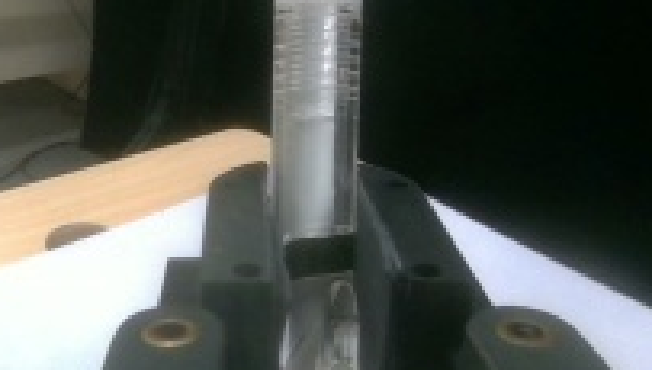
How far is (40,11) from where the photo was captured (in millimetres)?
1636

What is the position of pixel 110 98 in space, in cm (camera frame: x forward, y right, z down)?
(156.0, -49.6, -20.0)

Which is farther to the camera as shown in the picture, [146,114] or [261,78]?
[146,114]

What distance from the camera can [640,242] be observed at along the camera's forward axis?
81.6 centimetres

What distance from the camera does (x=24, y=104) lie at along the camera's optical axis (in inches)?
80.13

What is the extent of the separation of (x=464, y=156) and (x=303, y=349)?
0.832 metres

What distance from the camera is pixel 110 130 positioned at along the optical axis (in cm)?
159.7

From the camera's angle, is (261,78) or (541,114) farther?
(261,78)

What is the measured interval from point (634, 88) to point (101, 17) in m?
1.100

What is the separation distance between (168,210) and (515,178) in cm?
52.4

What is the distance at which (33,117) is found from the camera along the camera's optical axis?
6.469 ft

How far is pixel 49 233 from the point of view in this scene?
17.64 inches

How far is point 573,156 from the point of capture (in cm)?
83.1

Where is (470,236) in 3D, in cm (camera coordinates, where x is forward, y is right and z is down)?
(53.5, 10.5, 3.8)

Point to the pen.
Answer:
(316,117)

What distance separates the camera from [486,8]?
0.841 m

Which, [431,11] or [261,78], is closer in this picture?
[431,11]

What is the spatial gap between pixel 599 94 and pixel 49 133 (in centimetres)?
156.3
